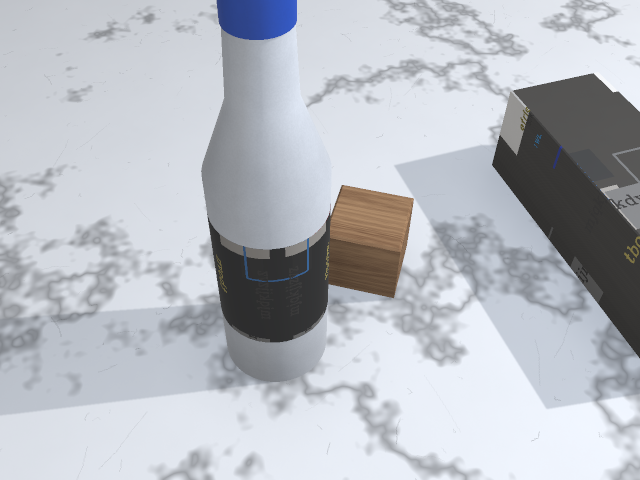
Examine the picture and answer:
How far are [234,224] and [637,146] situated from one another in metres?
0.276

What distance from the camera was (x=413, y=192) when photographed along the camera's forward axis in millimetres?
517

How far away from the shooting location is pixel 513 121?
49.3 cm

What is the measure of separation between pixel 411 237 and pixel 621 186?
136mm

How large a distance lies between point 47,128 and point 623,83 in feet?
1.575

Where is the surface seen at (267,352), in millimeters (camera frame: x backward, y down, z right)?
(-388, 61, -29)

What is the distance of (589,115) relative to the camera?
0.468 meters

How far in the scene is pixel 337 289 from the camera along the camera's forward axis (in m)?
0.456

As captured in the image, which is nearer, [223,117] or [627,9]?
[223,117]

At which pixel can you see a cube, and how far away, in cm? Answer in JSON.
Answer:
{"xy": [368, 240], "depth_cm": 42.1}

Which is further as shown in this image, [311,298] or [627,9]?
[627,9]

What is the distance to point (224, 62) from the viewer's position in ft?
0.915

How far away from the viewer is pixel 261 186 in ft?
0.990

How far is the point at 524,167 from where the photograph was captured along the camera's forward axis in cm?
49.3

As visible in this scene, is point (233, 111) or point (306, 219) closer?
point (233, 111)

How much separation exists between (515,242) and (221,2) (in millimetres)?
297

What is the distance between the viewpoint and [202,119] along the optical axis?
0.571 m

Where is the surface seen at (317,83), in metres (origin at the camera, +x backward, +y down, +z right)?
(-0.606, -0.133, -0.002)
